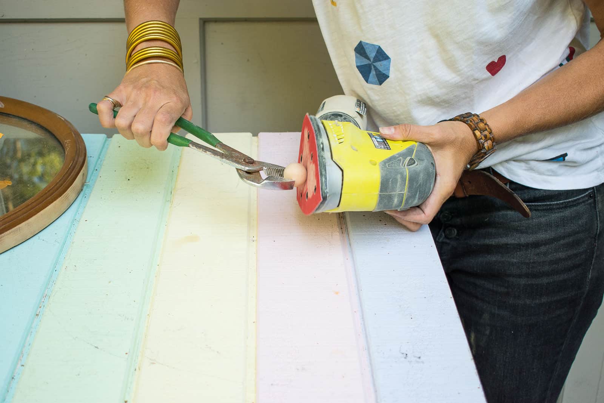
What does the orbital sander measure across? Reply in plain English.
The breadth of the orbital sander is about 11.2 cm.
Guess how far the gold bangle bracelet at [152, 61] is from the lens. Reply in plain English.
The z-distance from the camera to the gold bangle bracelet at [152, 61] is 79.1 cm.
how long the green-handled pliers in real life
Reply in plain English.
The overall length of the green-handled pliers works out to 24.7 cm.
Guess the length of the gold bangle bracelet at [152, 61]. Reply in plain English.
The object referred to as the gold bangle bracelet at [152, 61] is roughly 6.4 cm long.
